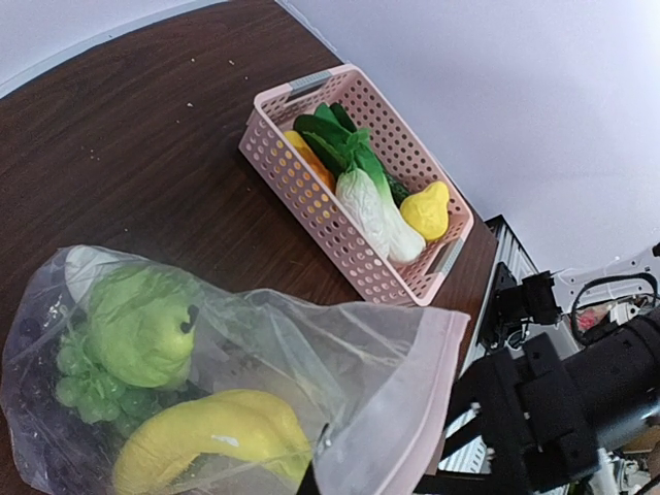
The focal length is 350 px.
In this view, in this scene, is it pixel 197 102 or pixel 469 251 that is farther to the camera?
pixel 469 251

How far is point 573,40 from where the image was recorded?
40.6cm

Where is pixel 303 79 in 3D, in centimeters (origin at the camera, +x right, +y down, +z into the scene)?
(-4.2, -21.3, 37.8)

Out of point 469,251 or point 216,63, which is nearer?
point 216,63

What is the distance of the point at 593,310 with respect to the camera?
760 mm

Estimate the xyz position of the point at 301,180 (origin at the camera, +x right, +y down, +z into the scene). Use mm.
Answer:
(-39, -81, 360)

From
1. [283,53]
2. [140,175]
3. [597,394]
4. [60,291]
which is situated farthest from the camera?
[283,53]

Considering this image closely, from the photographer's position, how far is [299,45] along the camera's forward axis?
0.525 m

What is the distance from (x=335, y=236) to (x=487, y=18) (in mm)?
465

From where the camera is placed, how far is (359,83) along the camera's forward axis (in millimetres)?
458

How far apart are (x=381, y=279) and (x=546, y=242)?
0.540 metres

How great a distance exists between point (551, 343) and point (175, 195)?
352 mm

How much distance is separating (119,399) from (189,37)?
0.470 meters

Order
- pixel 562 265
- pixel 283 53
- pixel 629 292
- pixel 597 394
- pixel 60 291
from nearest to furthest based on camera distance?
1. pixel 597 394
2. pixel 60 291
3. pixel 629 292
4. pixel 283 53
5. pixel 562 265

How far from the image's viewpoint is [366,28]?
56.1cm

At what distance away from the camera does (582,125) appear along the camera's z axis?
0.497m

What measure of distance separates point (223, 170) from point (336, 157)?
13.2 centimetres

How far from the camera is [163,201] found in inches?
12.83

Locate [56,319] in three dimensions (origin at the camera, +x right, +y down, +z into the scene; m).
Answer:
(-0.230, 0.050, 0.215)

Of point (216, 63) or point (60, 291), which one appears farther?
point (216, 63)

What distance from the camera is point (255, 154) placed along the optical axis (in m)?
0.379

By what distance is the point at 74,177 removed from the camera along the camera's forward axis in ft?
0.902

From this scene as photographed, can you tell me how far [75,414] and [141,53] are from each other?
424 millimetres
